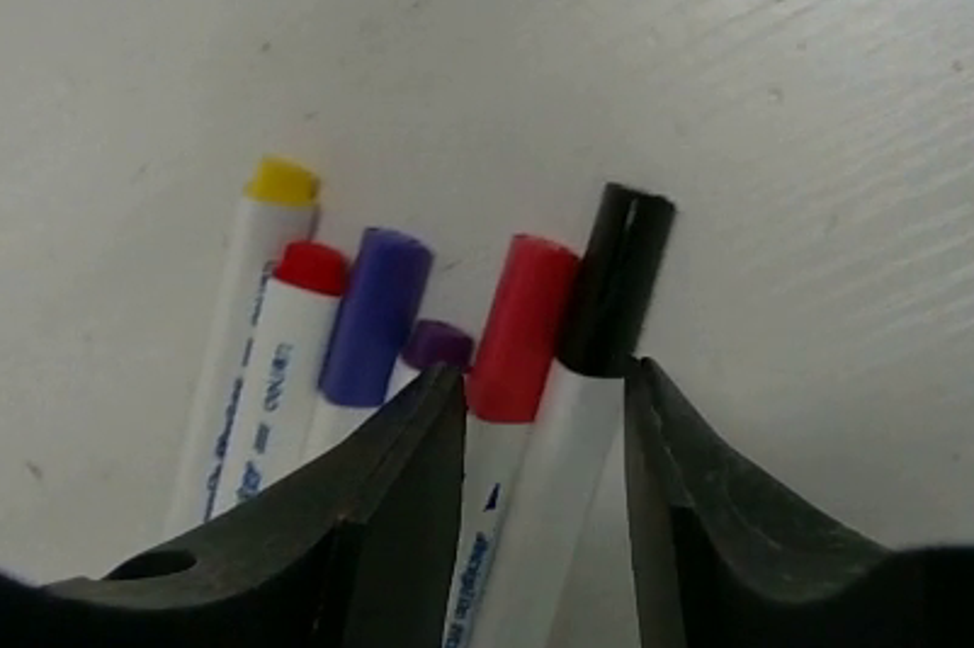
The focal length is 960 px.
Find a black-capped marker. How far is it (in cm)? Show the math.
Pixel: (618, 275)
Opposite edges: (512, 503), (582, 525)
Apparent size = √((582 − 512)² + (525 − 503)²) = 73 px
Actual size ≈ 1.2 cm
Distance = focal length × actual size / apparent size = 960 × 1.2 / 73 = 15.8 cm
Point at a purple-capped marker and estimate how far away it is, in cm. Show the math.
Pixel: (438, 345)
Opposite edges: (397, 362), (470, 335)
Apparent size = √((470 − 397)² + (362 − 335)²) = 78 px
Actual size ≈ 1.3 cm
Distance = focal length × actual size / apparent size = 960 × 1.3 / 78 = 16.0 cm
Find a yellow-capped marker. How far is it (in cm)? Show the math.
Pixel: (282, 185)
Opposite edges: (175, 489), (295, 163)
Apparent size = √((295 − 175)² + (489 − 163)²) = 347 px
Actual size ≈ 6.5 cm
Distance = focal length × actual size / apparent size = 960 × 6.5 / 347 = 18.0 cm
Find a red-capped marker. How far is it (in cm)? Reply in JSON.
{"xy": [521, 324], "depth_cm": 15.6}
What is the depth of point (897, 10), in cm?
14.5
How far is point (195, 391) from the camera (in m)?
0.175
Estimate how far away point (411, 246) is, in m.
0.163
